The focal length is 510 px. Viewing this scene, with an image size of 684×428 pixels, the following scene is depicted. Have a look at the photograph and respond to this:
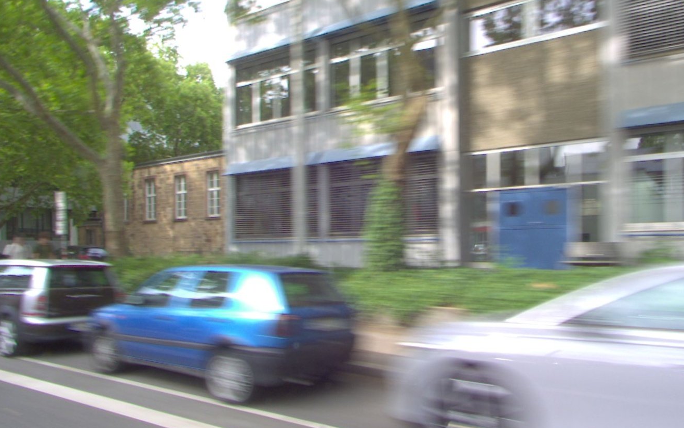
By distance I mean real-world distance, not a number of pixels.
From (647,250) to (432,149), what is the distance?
575cm

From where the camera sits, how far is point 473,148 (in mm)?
13820

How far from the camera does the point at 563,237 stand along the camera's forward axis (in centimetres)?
1232

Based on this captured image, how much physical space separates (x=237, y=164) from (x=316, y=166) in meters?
3.66

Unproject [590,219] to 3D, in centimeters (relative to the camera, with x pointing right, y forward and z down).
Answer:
(1301, 2554, 25)

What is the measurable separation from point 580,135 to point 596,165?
398cm

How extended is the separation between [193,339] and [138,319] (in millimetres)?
1135

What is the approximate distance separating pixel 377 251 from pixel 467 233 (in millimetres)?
4366

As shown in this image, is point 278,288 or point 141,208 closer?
point 278,288

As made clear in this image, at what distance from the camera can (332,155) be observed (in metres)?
15.9

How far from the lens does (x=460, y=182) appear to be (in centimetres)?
1373

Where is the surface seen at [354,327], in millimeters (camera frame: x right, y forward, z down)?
(151, 5918, 1274)

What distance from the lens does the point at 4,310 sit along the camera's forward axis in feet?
27.3

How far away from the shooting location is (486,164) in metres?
15.6

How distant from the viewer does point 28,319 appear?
26.3ft

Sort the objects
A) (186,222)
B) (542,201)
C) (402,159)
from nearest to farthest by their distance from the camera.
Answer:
(402,159), (542,201), (186,222)

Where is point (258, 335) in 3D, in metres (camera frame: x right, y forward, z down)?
(-0.82, 5.15, 1.17)

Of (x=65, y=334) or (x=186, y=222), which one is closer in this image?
(x=65, y=334)

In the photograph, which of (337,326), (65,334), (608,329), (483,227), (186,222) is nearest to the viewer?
(608,329)

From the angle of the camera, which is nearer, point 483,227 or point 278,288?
point 278,288

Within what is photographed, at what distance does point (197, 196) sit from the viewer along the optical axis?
123 ft

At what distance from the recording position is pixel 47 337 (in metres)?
8.00

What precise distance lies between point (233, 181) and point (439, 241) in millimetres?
8410
